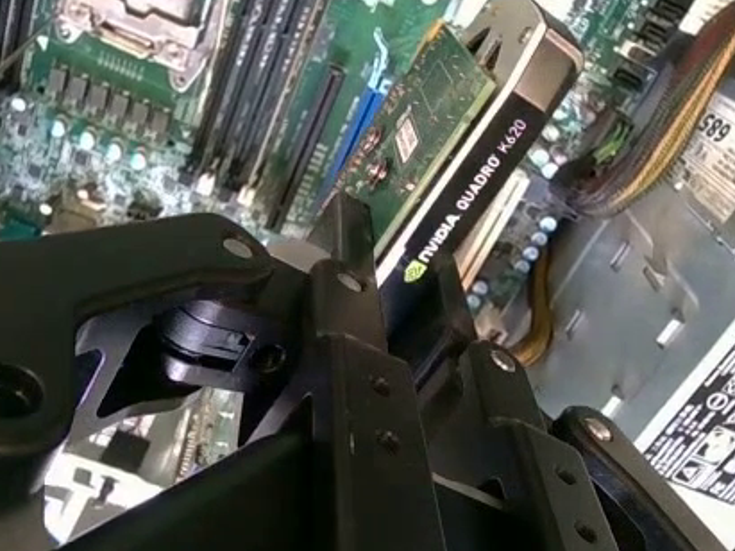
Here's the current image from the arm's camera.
The point at column 444, row 4 sits 32.1 cm from the camera.
The distance from the camera to the point at column 158, row 335 is 10.3 cm.
Measured from the camera, the point at column 2, row 22 is 32.4 cm away.
Measured from the camera, the point at column 151, row 294 is 9.1 cm away.
